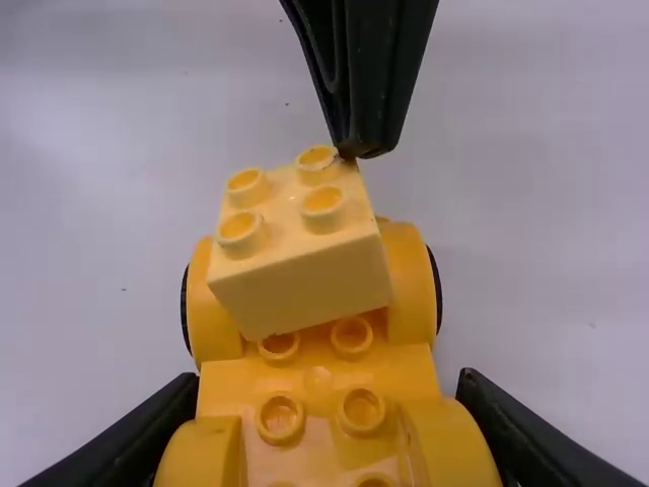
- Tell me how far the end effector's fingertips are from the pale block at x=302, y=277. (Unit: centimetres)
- 3.6 centimetres
